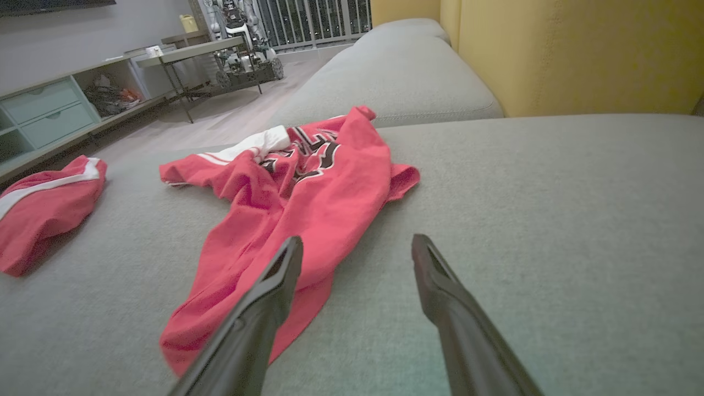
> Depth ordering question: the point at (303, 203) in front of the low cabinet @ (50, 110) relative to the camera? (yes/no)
yes
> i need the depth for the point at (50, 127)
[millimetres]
roughly 1560 mm
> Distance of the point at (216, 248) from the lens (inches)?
roughly 8.5 in
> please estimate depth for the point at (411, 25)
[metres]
roughly 1.790 m
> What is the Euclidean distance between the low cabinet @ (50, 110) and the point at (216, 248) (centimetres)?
roughly 230.4 cm
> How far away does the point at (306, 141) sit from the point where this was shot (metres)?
roughly 0.311 m
